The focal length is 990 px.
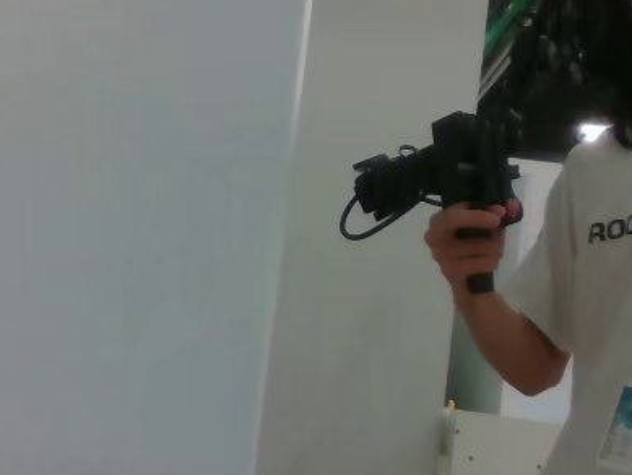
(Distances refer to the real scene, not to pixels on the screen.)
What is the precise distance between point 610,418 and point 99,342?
564 mm

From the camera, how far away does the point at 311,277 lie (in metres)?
1.817

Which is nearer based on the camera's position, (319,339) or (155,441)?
(155,441)

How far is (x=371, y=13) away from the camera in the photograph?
191.5 cm

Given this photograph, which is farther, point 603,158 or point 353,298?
point 353,298

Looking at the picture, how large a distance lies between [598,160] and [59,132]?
0.667m

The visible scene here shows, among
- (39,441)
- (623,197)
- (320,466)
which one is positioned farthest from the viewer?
(320,466)

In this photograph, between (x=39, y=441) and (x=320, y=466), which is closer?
(x=39, y=441)

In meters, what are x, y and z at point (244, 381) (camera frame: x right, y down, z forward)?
(-0.056, 0.114, 0.774)

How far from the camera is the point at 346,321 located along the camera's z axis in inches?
71.21

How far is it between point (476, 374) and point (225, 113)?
1324 millimetres

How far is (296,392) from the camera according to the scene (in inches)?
70.18

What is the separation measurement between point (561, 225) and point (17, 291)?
27.21 inches

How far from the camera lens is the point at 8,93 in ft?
2.600

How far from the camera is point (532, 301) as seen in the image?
1.214 m

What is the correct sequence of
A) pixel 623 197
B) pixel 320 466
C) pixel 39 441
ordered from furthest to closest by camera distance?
1. pixel 320 466
2. pixel 623 197
3. pixel 39 441

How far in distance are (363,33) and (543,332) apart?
2.920 ft

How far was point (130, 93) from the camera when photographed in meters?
0.803

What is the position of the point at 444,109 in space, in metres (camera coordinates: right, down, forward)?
(0.241, -0.240, 1.895)

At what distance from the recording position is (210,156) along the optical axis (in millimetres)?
801

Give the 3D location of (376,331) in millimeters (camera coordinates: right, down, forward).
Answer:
(110, 171, 1811)

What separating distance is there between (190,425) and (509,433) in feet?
3.735

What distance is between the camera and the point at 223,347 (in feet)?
2.547
